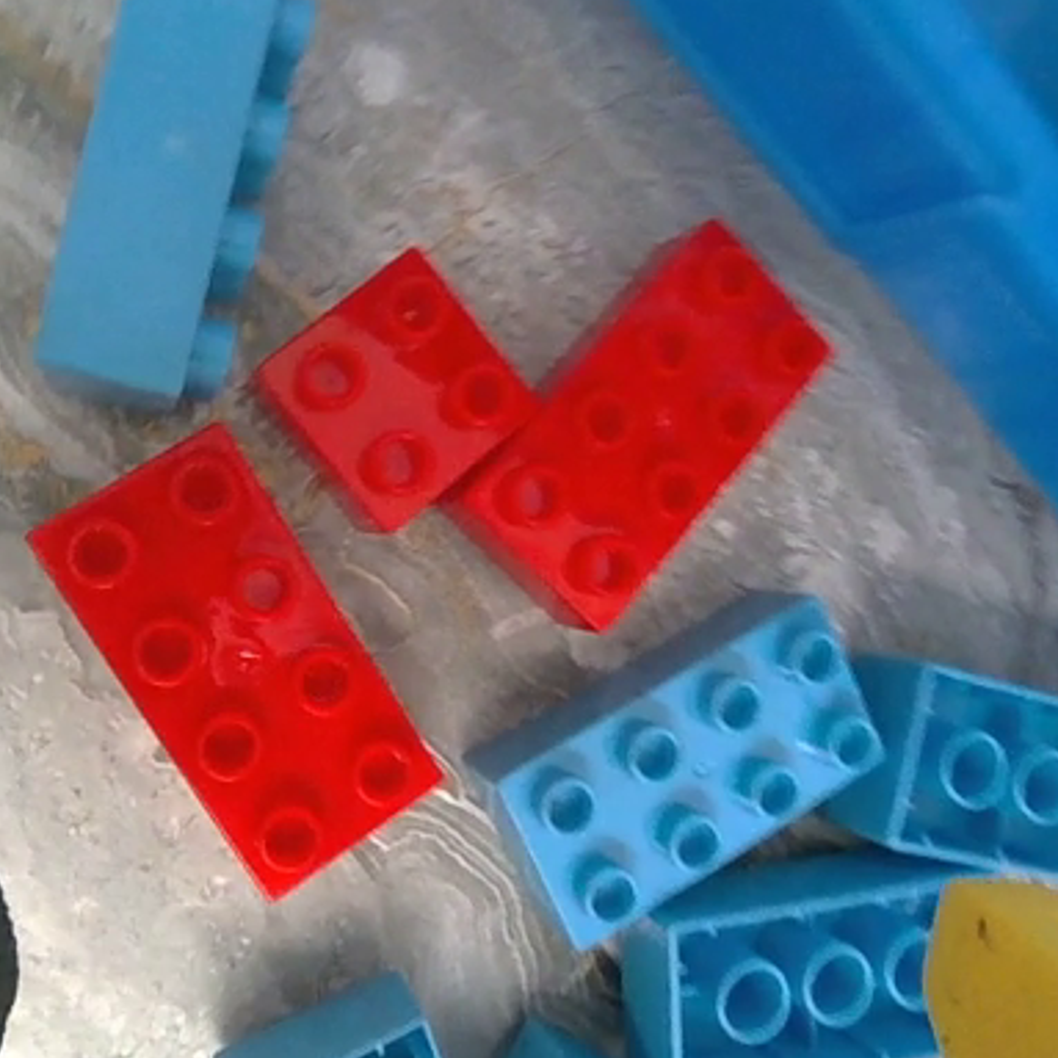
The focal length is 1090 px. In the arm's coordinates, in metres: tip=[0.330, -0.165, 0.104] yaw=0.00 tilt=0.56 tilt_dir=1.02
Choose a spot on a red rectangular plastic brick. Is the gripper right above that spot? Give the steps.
Red rectangular plastic brick: at (390, 385)
Going straight down, the gripper lands at: (311, 784)
Offset right in the image ≈ 0.012 m
Offset up in the image ≈ 0.059 m
Image right, in the arm's axes = (cos(yaw), sin(yaw)) = (cos(0.00), sin(0.00)) = (1.000, 0.000)
Image up, in the arm's axes = (-sin(yaw), cos(yaw)) = (0.000, 1.000)
Move = offset right × image right + offset up × image up = 0.012 × (1.000, 0.000) + 0.059 × (0.000, 1.000) = (0.012, 0.059) m
Target = tip + move = (0.330, -0.165) + (0.012, 0.059) = (0.342, -0.106) m
Distance to move = √(0.012² + 0.059²) = 0.060 m
Lined up (within 0.02 m)? 0.060 ≥ 0.02, so no
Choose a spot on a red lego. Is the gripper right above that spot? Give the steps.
Red lego: at (183, 570)
Going straight down, the gripper lands at: (311, 784)
Offset right in the image ≈ -0.018 m
Offset up in the image ≈ 0.032 m
Image right, in the arm's axes = (cos(yaw), sin(yaw)) = (cos(0.00), sin(0.00)) = (1.000, 0.000)
Image up, in the arm's axes = (-sin(yaw), cos(yaw)) = (0.000, 1.000)
Move = offset right × image right + offset up × image up = -0.018 × (1.000, 0.000) + 0.032 × (0.000, 1.000) = (-0.018, 0.032) m
Target = tip + move = (0.330, -0.165) + (-0.018, 0.032) = (0.312, -0.133) m
Distance to move = √((-0.018)² + 0.032²) = 0.037 m
Lined up (within 0.02 m)? 0.037 ≥ 0.02, so no
